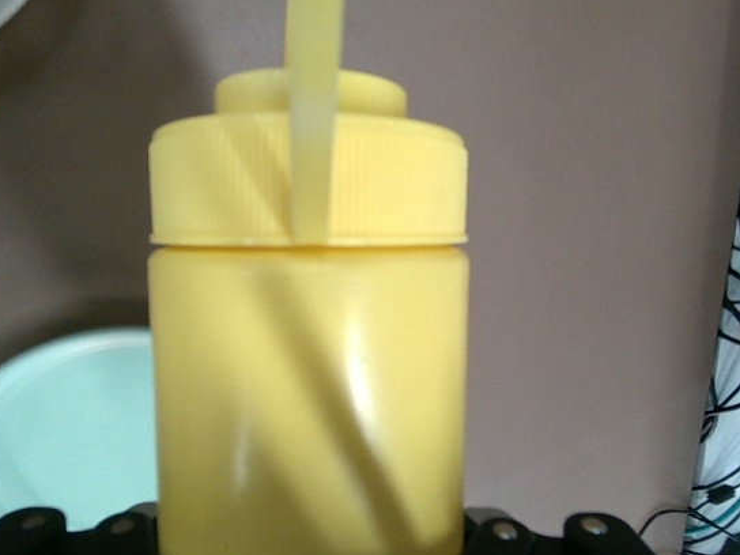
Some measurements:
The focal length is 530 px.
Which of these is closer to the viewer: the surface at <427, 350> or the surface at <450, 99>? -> The surface at <427, 350>
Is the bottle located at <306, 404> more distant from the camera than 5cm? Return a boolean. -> True
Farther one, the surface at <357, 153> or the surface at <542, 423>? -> The surface at <542, 423>
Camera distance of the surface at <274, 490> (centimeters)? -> ~7.7cm
